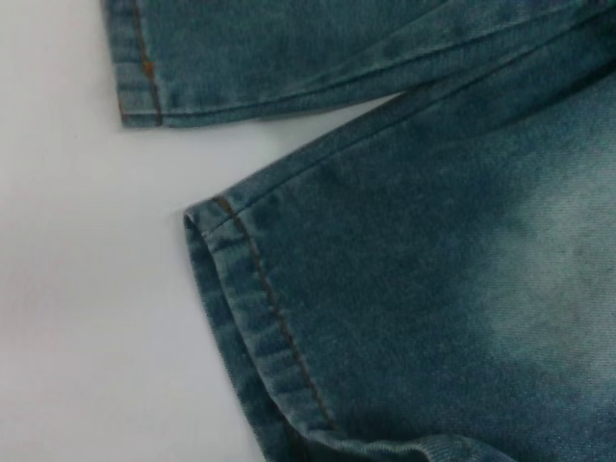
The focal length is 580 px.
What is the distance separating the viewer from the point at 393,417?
0.238m

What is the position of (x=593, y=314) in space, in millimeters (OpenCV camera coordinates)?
(116, 32, 235)

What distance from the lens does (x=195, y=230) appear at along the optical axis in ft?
0.823

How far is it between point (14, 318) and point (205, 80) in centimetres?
13.1

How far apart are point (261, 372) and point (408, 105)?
129mm

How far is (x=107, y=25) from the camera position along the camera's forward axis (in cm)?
26.5

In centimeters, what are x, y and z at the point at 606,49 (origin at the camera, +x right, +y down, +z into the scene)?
(12.8, -7.7, 24.8)

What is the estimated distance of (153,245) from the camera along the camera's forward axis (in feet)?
0.828

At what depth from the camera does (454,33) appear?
0.809ft

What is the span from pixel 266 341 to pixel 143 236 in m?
0.069

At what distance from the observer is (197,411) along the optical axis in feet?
0.794

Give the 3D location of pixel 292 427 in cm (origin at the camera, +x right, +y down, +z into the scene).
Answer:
(-0.4, 7.9, 24.1)

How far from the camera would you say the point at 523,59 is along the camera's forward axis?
0.820 ft

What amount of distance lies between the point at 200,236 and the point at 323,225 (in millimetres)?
53

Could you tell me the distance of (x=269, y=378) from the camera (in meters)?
0.242

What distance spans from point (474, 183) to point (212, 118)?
115 millimetres

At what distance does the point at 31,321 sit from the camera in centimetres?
25.2
